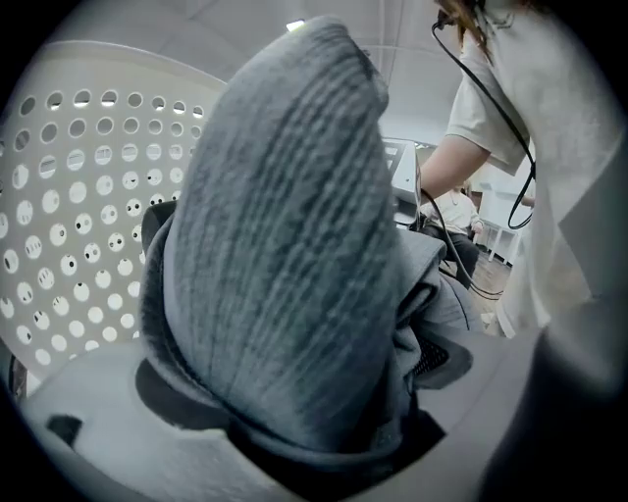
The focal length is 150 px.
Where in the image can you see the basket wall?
(69,225)

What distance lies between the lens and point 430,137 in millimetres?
2249
